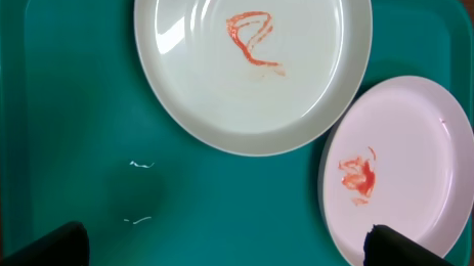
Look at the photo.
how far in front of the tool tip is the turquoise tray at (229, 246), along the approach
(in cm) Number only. 12.4
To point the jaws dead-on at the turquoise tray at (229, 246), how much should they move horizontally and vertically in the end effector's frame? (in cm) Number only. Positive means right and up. 0.3, -13.3
